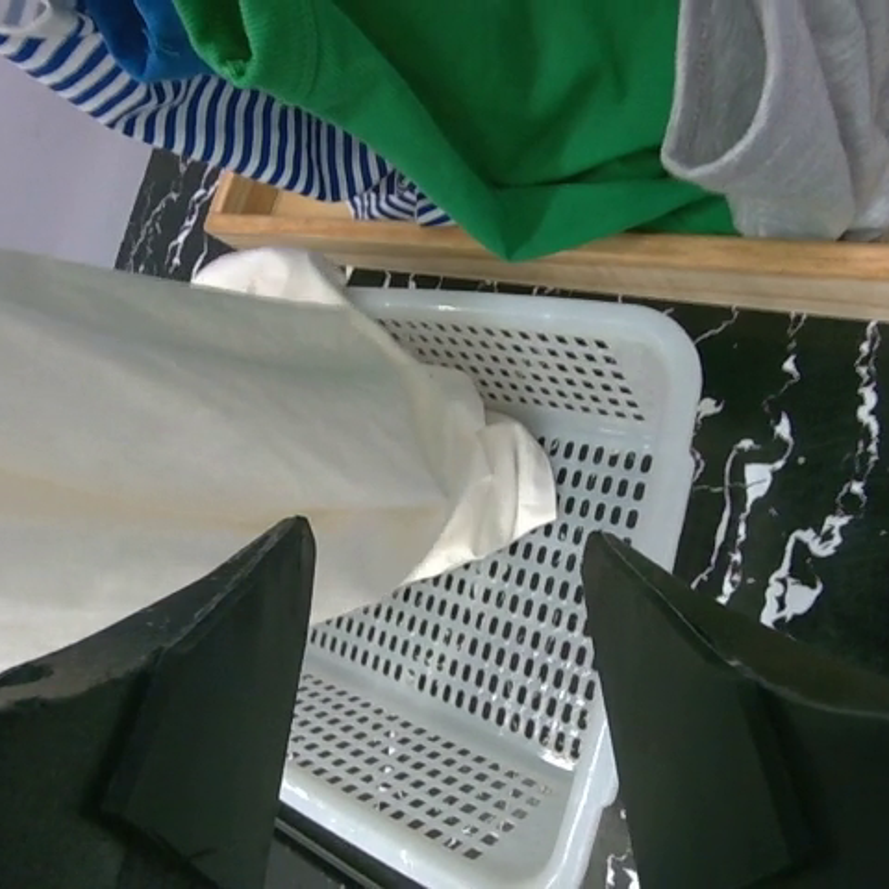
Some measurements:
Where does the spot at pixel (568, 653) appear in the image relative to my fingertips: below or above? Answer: In the image, the spot at pixel (568, 653) is below the fingertips.
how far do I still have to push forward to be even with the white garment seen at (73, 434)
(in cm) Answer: 7.0 centimeters or so.
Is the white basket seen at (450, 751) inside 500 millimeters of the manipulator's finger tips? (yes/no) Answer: yes
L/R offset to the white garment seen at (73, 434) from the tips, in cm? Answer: For the white garment seen at (73, 434): 11.6 centimeters to the left.
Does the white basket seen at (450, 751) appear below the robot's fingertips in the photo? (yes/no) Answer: Yes.
